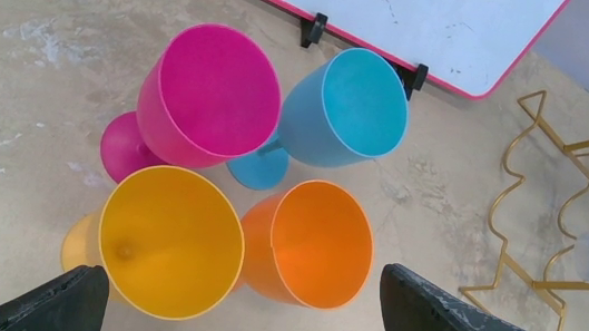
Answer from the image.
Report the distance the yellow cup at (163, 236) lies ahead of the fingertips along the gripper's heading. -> The yellow cup at (163, 236): 13 cm.
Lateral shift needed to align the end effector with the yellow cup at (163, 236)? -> Looks like 7 cm to the left.
